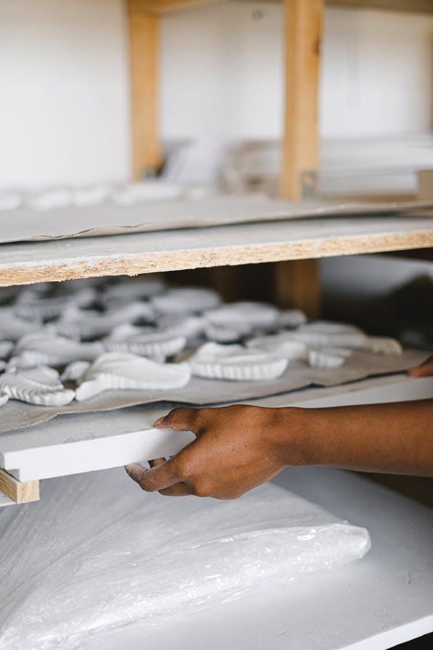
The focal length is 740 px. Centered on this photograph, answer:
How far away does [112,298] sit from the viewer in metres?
1.75

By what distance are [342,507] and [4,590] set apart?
2.01ft

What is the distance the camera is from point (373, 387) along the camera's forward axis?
46.3 inches

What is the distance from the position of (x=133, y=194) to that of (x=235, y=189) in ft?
1.37

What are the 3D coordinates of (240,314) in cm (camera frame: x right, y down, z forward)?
(5, -2, 158)

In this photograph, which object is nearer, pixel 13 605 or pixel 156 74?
pixel 13 605

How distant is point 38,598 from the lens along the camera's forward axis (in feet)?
3.12

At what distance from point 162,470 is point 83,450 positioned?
4.1 inches

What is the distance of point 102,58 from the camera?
2.41 meters

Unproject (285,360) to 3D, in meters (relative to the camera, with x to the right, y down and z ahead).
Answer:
(0.11, 0.06, 1.22)

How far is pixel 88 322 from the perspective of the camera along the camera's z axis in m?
1.51

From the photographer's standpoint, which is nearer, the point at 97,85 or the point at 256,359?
the point at 256,359

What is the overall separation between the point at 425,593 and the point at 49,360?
27.5 inches

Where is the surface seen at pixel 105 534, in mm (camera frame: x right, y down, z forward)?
(-166, 312, 1100)

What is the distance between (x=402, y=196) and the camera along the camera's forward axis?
1835 millimetres

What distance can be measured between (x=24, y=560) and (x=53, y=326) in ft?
1.82

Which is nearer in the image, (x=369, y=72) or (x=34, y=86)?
(x=34, y=86)

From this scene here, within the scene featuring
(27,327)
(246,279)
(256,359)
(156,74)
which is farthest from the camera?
(156,74)

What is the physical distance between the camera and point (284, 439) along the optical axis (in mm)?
940

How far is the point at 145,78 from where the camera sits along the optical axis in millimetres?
2453

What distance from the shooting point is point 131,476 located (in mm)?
1007

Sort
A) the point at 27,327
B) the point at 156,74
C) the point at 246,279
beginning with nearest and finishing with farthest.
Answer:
the point at 27,327
the point at 246,279
the point at 156,74

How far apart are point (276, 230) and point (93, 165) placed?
4.64 feet
